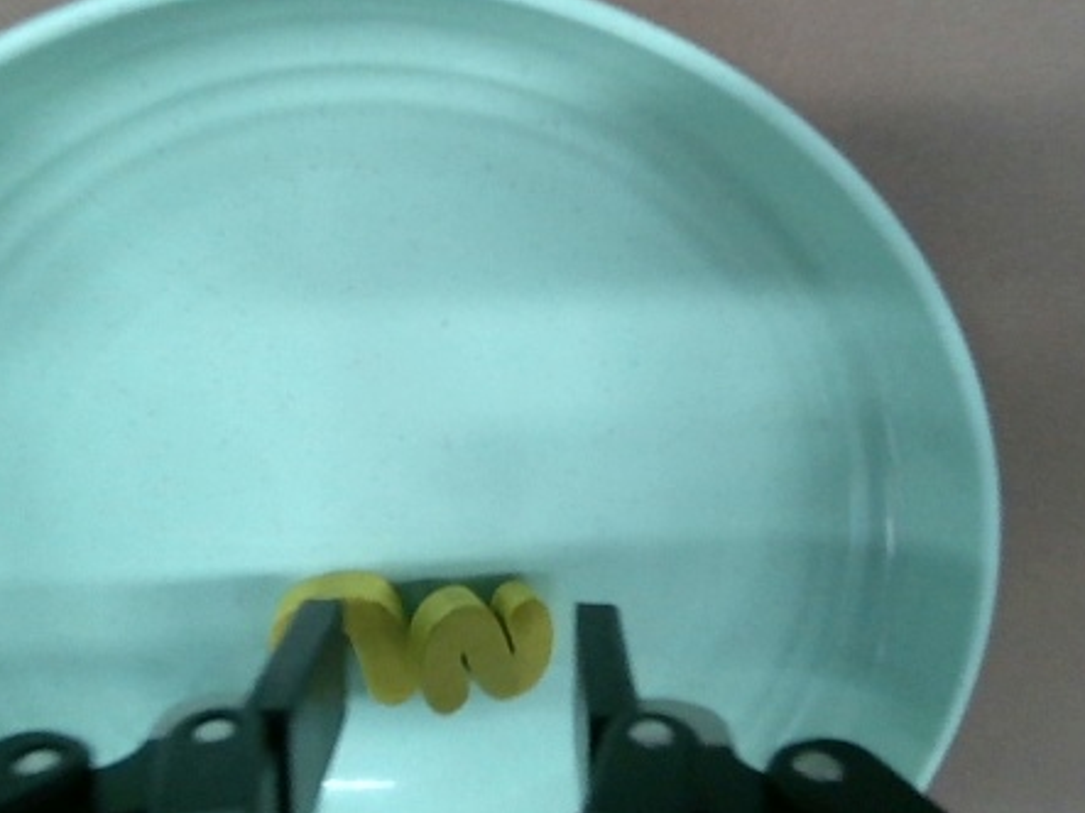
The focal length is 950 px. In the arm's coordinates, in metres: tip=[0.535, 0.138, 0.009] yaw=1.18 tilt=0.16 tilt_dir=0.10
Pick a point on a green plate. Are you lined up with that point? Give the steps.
Green plate: pixel (346, 285)
Going straight down, the gripper lands at: (462, 660)
Error right in the image ≈ -0.017 m
Error up in the image ≈ 0.065 m
Image right, in the arm's axes = (cos(yaw), sin(yaw)) = (cos(1.18), sin(1.18)) = (0.381, 0.925)
Image up, in the arm's axes = (-sin(yaw), cos(yaw)) = (-0.925, 0.381)
Move = error right * image right + error up * image up = -0.017 * (0.381, 0.925) + 0.065 * (-0.925, 0.381) = (-0.067, 0.009) m
Goal = tip + move = (0.535, 0.138) + (-0.067, 0.009) = (0.468, 0.147) m
Distance to move = sqrt((-0.067)^2 + 0.009^2) = 0.068 m
Lined up (within 0.02 m)? 0.068 >= 0.02, so no
